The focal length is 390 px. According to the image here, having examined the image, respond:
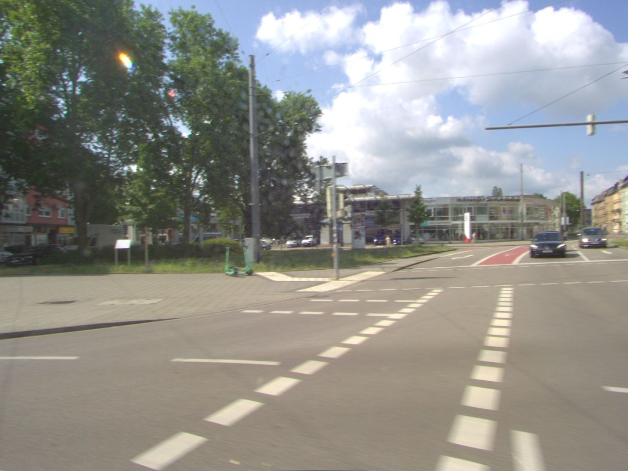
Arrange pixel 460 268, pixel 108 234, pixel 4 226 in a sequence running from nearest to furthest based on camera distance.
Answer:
pixel 460 268
pixel 108 234
pixel 4 226

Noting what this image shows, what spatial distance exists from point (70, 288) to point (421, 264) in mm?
17433

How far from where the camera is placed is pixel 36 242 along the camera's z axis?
43941mm

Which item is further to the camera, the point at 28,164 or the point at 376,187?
the point at 376,187

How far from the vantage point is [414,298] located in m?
10.2

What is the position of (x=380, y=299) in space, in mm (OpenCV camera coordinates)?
(1745, 1627, 10126)

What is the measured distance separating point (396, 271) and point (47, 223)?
4492cm

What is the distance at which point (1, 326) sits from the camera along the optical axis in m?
7.34

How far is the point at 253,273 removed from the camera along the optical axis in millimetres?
16616

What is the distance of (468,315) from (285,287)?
669 cm

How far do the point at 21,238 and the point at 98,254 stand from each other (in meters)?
26.2

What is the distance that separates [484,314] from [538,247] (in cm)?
1725

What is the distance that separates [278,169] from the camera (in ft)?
132

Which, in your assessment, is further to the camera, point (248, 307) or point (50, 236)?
point (50, 236)

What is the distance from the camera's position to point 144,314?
848cm

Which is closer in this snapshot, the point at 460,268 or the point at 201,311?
the point at 201,311

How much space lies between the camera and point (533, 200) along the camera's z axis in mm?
67653

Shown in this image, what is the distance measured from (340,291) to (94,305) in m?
6.89

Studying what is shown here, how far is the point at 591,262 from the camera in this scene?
19.0 meters

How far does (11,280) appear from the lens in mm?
15053

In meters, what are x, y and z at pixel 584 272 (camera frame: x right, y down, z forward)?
(10.38, 1.39, 14.68)

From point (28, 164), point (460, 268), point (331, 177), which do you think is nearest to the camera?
point (331, 177)

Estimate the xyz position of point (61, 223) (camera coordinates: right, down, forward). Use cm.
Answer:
(-3156, -144, 4848)
